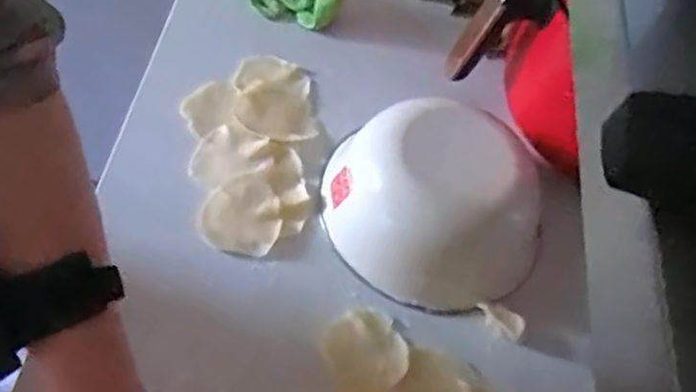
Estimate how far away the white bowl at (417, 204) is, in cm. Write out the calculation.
Opposite edges: (320, 193), (541, 193)
Real size ≈ 18.5 cm
Size in the image = 541 - 320 = 221 px
Focal length ≈ 720 px
Depth = focal length × real size / size in the image = 720 × 18.5 / 221 = 60.3 cm
